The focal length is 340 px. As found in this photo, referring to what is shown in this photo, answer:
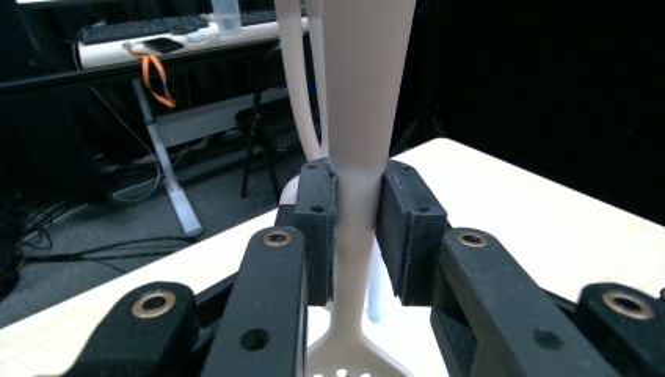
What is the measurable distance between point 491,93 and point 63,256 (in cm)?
188.2

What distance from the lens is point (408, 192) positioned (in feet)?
0.292

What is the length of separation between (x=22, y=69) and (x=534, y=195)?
4.944 feet

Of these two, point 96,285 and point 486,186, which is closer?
point 486,186

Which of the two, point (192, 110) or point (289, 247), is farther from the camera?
point (192, 110)

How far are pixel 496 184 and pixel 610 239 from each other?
6.61 inches

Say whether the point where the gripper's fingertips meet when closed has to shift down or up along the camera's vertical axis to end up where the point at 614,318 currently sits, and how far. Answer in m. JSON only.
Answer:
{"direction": "down", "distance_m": 0.020}

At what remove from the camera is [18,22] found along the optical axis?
1.051 m

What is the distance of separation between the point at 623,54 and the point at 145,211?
191.8 cm

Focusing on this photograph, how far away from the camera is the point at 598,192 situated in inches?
48.65

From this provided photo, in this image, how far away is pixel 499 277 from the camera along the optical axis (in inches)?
2.48

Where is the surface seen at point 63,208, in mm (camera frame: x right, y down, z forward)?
(-1283, 92, 1611)

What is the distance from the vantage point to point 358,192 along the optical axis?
0.327ft

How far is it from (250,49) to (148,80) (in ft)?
0.998

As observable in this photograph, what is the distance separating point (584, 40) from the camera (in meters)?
1.078

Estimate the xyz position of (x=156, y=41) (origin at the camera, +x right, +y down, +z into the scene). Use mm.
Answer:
(-579, -483, 1111)

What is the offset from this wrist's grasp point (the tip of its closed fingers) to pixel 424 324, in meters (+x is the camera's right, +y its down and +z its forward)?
(0.084, 0.136, 0.234)

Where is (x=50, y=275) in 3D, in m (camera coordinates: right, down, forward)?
(-1.066, 0.329, 1.280)

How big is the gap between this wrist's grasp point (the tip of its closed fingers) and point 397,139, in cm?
168.6

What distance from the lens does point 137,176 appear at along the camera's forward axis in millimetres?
1854

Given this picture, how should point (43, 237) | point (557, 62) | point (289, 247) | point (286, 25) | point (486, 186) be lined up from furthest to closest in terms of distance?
point (43, 237)
point (557, 62)
point (486, 186)
point (286, 25)
point (289, 247)

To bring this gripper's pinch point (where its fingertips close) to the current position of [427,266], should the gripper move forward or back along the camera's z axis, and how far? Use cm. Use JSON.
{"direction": "back", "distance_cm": 2.8}

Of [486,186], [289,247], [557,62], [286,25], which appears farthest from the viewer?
[557,62]

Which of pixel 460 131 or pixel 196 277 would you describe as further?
pixel 460 131

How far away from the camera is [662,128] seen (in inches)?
39.67

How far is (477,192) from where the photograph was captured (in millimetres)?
545

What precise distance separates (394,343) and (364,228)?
26.6 centimetres
